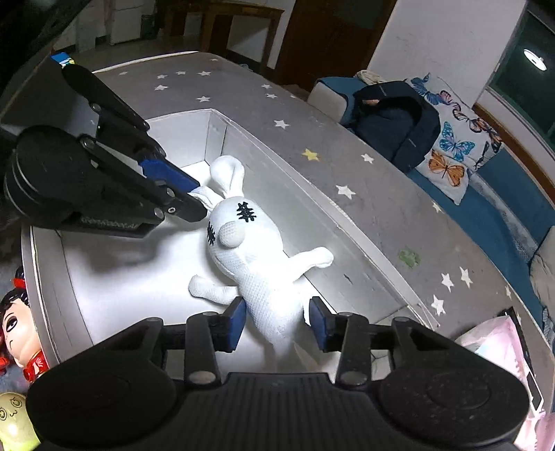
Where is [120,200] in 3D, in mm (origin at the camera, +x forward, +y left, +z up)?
(102, 72, 18)

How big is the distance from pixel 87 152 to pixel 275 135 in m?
0.296

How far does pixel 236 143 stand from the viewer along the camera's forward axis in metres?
0.221

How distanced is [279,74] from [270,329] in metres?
2.547

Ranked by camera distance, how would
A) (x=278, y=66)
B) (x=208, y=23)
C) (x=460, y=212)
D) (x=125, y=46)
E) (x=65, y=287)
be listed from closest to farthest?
(x=65, y=287) → (x=460, y=212) → (x=208, y=23) → (x=278, y=66) → (x=125, y=46)

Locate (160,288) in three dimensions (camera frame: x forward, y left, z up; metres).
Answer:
(0.181, 0.089, -0.037)

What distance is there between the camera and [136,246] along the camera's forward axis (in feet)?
0.645

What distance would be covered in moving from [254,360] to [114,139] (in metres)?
0.180

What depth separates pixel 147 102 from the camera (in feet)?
1.120

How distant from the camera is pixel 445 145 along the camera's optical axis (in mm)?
1068

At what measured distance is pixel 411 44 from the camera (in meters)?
1.184

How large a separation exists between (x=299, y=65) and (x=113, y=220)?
8.487ft

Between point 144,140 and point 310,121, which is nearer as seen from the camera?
point 144,140

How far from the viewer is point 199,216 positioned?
0.185m

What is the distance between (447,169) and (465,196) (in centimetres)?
22.9

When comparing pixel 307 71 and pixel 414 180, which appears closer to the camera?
pixel 414 180

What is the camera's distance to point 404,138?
0.963m

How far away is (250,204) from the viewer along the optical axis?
168 millimetres

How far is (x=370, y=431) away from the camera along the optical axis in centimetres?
3.8

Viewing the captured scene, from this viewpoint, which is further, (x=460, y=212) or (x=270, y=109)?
(x=460, y=212)

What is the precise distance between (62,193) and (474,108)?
2.029 m

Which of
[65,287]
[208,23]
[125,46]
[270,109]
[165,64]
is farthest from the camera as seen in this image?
[125,46]

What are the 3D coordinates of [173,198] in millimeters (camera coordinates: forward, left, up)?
(152, 65, 26)
